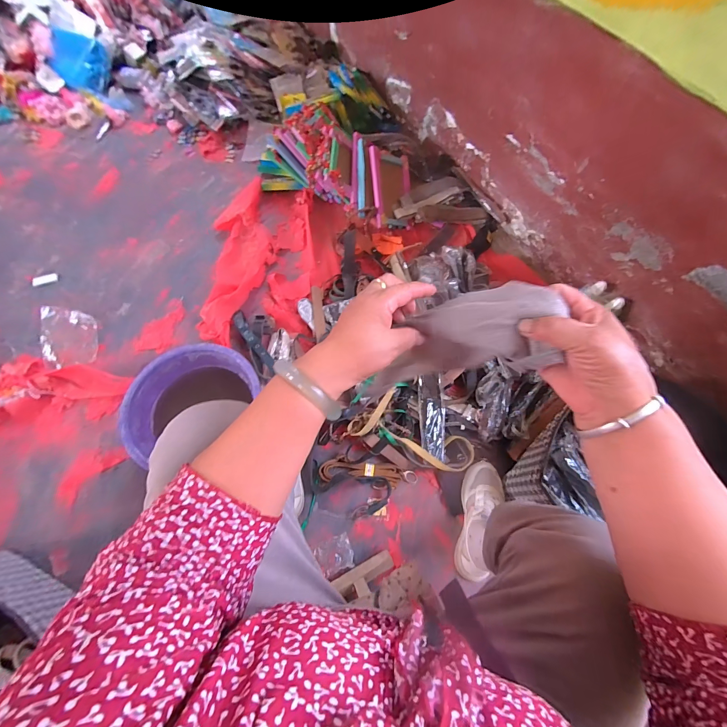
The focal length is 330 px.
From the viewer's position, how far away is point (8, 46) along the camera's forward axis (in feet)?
3.974

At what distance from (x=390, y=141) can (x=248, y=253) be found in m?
0.601

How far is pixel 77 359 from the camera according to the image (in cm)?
85.8

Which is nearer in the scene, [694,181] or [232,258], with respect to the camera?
[694,181]

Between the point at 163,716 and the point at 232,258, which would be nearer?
the point at 163,716

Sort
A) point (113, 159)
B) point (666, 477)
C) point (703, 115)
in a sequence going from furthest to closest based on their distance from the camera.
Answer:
1. point (113, 159)
2. point (703, 115)
3. point (666, 477)

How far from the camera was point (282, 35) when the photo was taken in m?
1.281

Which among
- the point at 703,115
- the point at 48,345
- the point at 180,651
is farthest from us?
the point at 48,345

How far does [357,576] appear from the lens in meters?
0.690

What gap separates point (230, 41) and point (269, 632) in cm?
163.3

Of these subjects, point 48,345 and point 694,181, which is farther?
point 48,345

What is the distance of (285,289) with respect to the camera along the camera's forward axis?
96.0 cm

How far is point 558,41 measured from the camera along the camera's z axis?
73.3cm

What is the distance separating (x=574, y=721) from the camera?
0.929ft

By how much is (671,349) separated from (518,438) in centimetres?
47.4

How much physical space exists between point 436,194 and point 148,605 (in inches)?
46.34

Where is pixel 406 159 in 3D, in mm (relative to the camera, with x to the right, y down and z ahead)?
(137, -654, 1048)

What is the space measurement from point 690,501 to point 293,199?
4.060 feet

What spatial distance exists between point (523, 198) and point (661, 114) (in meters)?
0.369

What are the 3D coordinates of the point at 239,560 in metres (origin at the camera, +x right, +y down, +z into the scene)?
(-0.099, 0.157, 0.260)

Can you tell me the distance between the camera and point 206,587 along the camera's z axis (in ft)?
0.795

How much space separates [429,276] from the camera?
86.3cm

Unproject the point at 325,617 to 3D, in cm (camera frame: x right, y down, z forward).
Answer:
(-3.0, 19.7, 25.4)
